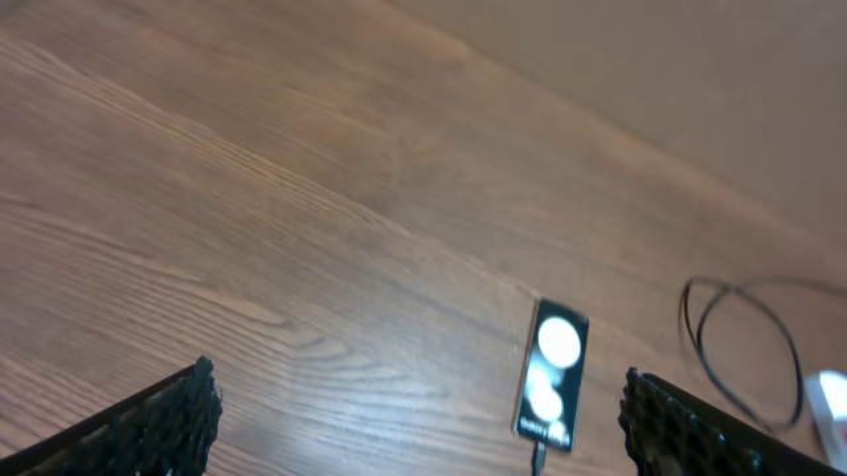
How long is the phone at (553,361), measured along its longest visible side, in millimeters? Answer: 160 millimeters
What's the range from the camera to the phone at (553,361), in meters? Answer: 0.498 meters
